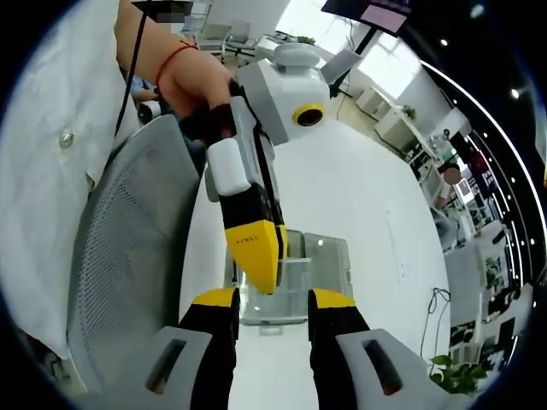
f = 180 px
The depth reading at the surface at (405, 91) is 336.0 centimeters.
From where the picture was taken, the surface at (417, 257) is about 52.2 centimeters away.
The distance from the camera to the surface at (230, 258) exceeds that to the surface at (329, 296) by 20.5 centimeters.
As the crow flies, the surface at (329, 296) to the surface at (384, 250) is 47.6 centimeters.
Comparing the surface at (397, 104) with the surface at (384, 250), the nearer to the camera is the surface at (384, 250).
